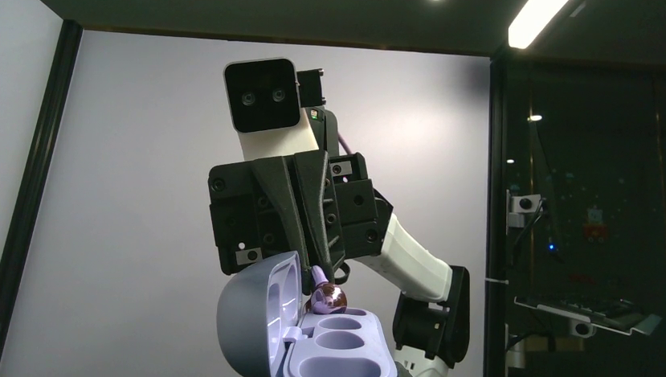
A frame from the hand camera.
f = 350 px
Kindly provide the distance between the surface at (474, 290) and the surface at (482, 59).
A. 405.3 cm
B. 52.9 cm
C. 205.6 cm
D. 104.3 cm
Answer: B. 52.9 cm
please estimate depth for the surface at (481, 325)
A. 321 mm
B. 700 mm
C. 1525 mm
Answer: B. 700 mm
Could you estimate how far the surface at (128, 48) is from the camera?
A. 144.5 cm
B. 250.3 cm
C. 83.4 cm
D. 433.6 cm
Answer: C. 83.4 cm
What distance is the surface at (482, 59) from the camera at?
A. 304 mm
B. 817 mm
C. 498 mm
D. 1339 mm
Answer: B. 817 mm
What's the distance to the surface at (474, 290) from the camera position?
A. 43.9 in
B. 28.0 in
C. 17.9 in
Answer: B. 28.0 in
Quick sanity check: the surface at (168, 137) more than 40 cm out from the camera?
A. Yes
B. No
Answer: A. Yes
